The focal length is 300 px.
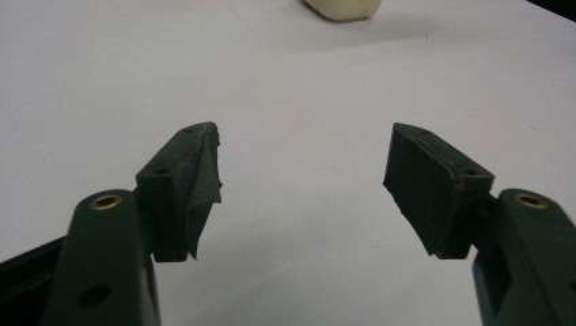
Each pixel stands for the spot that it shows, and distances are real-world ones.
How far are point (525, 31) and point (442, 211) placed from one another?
18.85 inches

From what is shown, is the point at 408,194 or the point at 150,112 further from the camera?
the point at 150,112

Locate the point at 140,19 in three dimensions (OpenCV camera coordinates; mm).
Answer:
(-138, -134, 274)

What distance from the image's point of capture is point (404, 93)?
26.0cm

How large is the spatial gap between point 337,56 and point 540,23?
0.379 meters

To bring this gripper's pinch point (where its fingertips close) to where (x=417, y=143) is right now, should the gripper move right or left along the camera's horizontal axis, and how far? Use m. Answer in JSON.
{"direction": "right", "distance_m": 0.036}

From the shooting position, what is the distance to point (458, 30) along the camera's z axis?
375 millimetres

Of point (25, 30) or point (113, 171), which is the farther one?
point (25, 30)

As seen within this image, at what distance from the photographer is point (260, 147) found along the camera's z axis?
191 mm

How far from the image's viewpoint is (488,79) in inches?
11.84

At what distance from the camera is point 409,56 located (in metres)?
0.308

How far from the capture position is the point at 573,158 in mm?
235

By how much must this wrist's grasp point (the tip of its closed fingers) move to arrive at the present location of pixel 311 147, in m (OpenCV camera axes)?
(0.011, -0.006, 0.090)

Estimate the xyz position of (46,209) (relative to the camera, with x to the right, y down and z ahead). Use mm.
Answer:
(-117, 23, 142)

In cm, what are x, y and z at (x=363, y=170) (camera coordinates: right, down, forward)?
(4.9, 0.5, 19.2)

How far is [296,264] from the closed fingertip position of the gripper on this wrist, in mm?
65

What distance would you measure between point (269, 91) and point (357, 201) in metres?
0.112

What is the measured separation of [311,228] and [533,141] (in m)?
0.214

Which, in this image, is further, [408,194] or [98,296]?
[408,194]

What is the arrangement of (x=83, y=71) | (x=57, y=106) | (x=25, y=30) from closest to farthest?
(x=57, y=106) → (x=83, y=71) → (x=25, y=30)

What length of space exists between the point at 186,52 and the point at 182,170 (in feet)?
0.668

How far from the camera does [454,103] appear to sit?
0.260 meters

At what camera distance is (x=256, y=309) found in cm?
12.8

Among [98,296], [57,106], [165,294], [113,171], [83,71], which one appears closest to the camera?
[98,296]

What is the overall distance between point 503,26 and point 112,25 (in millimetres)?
486

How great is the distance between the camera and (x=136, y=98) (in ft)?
0.667

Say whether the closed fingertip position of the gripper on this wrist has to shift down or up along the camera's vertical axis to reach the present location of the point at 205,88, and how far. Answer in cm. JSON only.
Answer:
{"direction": "up", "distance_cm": 5.1}
